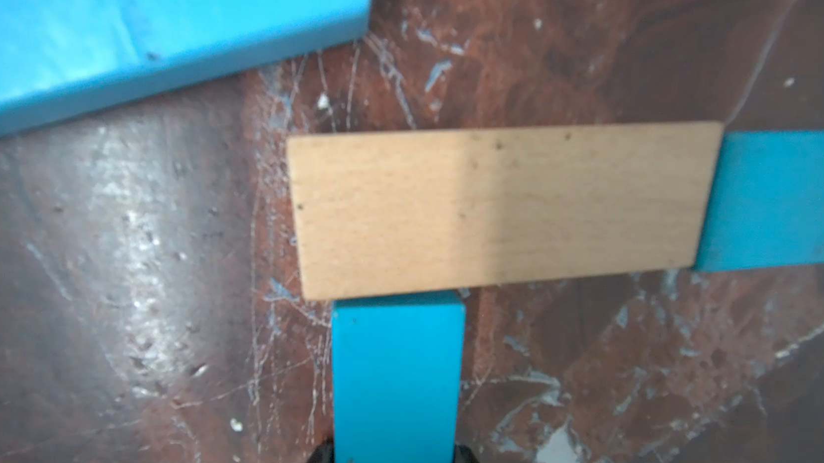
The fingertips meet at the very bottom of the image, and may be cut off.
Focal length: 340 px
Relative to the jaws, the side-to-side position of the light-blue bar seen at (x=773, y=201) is 3.4 inches right.
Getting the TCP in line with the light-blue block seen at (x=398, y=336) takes 0.0 inches right and 1.7 inches up.
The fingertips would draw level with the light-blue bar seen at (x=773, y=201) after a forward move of 0.5 inches.
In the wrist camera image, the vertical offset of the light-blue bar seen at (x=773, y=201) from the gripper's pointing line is 2.6 inches up.
